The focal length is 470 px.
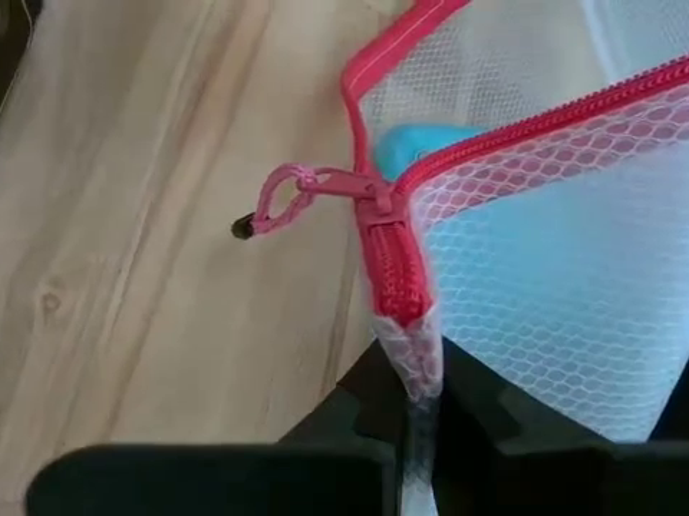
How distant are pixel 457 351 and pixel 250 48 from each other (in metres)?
0.172

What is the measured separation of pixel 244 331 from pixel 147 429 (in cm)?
4.7

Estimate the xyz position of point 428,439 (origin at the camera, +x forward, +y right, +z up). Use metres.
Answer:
(0.080, 0.015, -0.032)

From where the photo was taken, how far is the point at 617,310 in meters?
0.107

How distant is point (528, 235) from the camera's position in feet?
0.343

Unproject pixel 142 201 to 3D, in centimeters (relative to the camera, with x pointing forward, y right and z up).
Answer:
(17.4, -7.5, 2.1)

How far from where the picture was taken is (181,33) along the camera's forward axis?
19.1 cm

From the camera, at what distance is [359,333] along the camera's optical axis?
204 mm

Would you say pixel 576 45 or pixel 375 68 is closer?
pixel 375 68

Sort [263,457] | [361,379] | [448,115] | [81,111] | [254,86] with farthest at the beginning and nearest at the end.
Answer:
[448,115], [254,86], [81,111], [361,379], [263,457]

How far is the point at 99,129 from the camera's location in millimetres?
171

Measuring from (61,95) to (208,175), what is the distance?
57mm

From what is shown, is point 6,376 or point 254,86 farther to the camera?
point 254,86

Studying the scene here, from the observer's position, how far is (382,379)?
7.5 cm

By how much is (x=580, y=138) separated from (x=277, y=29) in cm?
16.6

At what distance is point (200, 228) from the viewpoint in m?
0.181

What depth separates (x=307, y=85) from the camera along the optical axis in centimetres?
21.4

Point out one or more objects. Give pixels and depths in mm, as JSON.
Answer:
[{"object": "zipper", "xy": [405, 323], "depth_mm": 74}]
